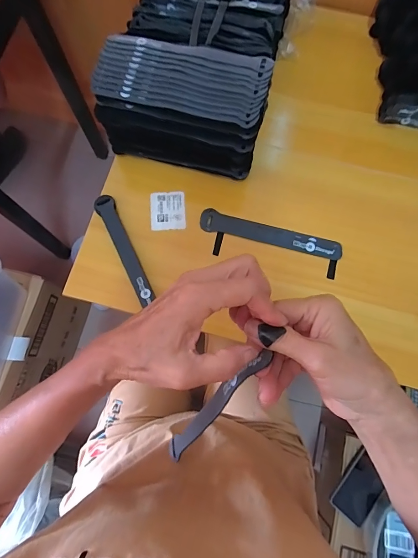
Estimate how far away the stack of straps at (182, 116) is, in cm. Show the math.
Edges: (92, 83), (264, 116)
Actual size ≈ 23.1 cm
Size in pixels = √((264 − 92)² + (116 − 83)²) = 175 px
Focal length ≈ 330 px
Depth = focal length × actual size ÷ size in pixels = 330 × 23.1 ÷ 175 = 43.6 cm
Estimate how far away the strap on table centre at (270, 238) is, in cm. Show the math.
Edges: (199, 225), (337, 262)
Actual size ≈ 20.1 cm
Size in pixels = √((337 − 199)² + (262 − 225)²) = 143 px
Depth = focal length × actual size ÷ size in pixels = 330 × 20.1 ÷ 143 = 46.4 cm
